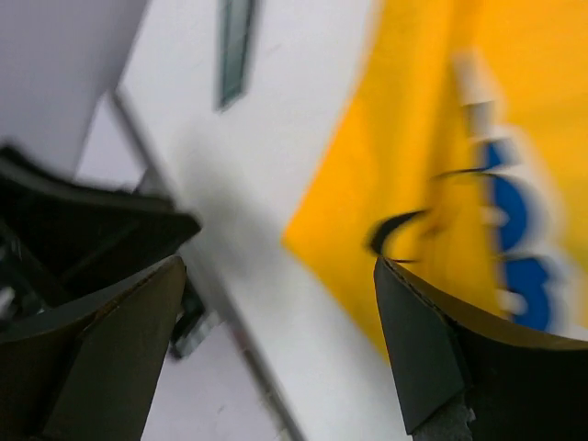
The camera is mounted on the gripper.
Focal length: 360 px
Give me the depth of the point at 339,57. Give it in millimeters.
about 277 millimeters
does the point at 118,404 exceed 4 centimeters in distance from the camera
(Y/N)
Y
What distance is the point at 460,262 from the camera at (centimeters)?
about 20.9 centimeters
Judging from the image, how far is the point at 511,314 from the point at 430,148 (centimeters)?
about 10.5 centimeters
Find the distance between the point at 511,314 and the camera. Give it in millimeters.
about 188 millimeters
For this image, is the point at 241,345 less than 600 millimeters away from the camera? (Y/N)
Y
